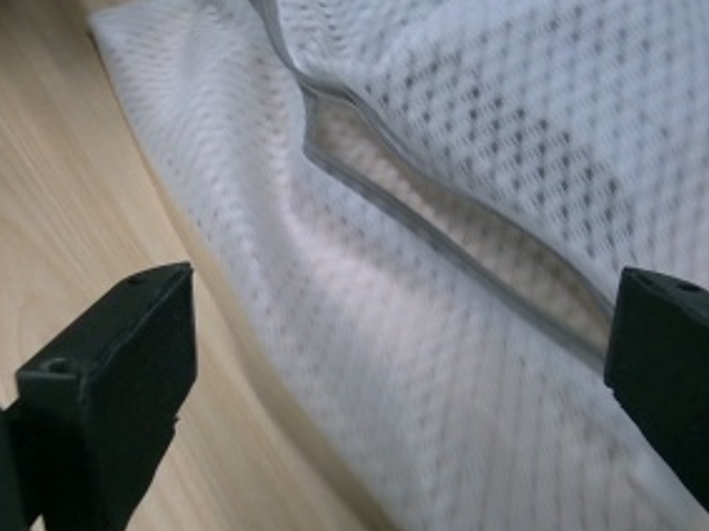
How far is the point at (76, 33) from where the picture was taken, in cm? The estimated depth of the point at (76, 33) from the camera is 22.8 cm.
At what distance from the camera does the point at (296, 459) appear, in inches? The point at (296, 459) is at a depth of 5.5 in.
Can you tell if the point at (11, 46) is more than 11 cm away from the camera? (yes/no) Yes
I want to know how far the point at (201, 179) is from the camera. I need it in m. Looking through the camera, the point at (201, 179) is about 0.188 m away.
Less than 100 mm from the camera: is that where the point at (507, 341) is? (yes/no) No
